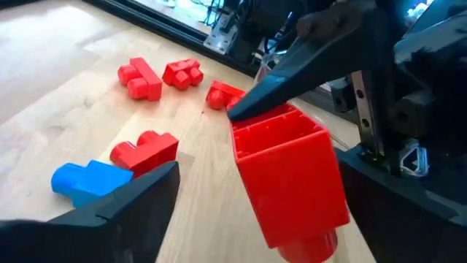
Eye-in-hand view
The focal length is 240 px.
Someone faces the lens and wants the long red block at x=286, y=161. Starting from the blue block at x=82, y=183, which way should they reach, their left or right? -> Left.
Which side of the blue block at x=82, y=183, right or left in the image, would need padding to protect it from a sideways knock against the long red block at x=286, y=161? -> Right.
